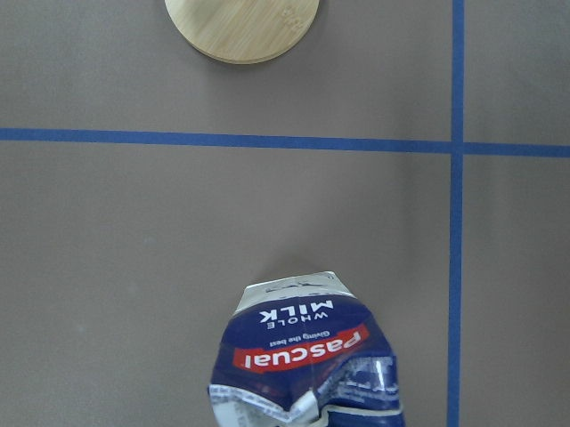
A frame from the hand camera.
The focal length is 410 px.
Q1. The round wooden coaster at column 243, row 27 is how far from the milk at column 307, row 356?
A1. 265 mm.

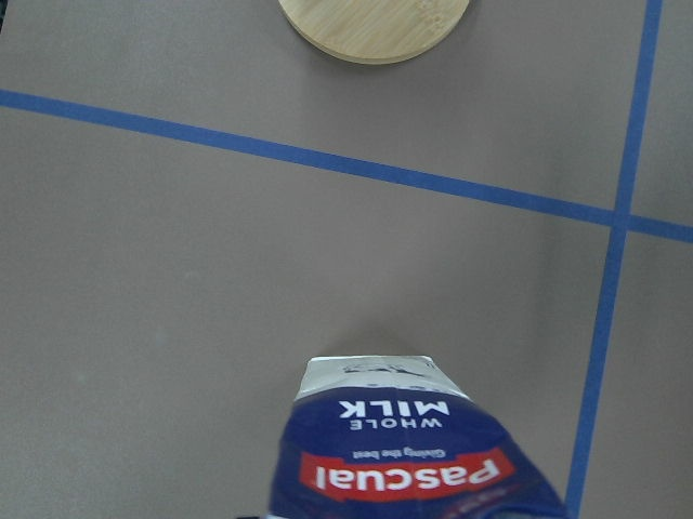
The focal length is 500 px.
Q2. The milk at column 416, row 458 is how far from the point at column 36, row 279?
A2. 260 mm.

